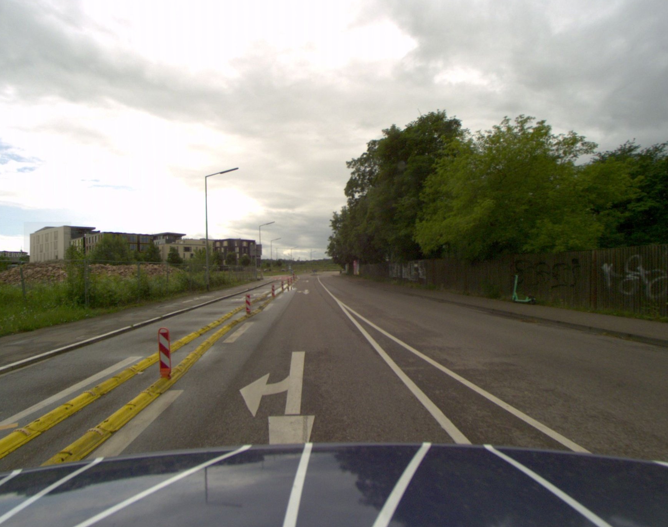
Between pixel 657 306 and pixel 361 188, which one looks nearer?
pixel 657 306

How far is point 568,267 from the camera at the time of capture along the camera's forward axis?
13177 mm

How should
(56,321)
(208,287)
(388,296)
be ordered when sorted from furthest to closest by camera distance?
1. (208,287)
2. (388,296)
3. (56,321)

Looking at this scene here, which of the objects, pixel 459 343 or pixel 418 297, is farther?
pixel 418 297

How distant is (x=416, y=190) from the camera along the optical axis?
27576 mm

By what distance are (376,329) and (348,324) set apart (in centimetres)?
104

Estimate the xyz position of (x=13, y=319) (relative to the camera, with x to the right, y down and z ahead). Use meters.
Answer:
(-10.09, 1.78, 10.25)

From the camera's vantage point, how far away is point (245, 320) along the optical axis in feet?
35.8

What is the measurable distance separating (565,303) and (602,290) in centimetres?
158

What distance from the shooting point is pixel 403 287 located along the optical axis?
2773 centimetres

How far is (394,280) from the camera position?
31.9 m

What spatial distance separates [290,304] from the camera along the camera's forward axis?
16735mm

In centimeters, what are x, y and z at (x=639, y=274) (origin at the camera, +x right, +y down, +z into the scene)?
(874, 33, 1073)

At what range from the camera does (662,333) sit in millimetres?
8878

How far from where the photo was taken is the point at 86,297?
38.7 ft

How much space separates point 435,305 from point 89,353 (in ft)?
44.3

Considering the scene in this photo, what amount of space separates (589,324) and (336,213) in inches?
2229

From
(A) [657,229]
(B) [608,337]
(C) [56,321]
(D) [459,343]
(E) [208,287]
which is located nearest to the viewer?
(D) [459,343]

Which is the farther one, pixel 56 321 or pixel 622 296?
pixel 622 296

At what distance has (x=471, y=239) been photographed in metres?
16.8

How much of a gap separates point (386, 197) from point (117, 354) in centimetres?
2068

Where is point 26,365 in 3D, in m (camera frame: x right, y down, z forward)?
(-5.60, 1.86, 5.93)

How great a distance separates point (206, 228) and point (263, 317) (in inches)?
573
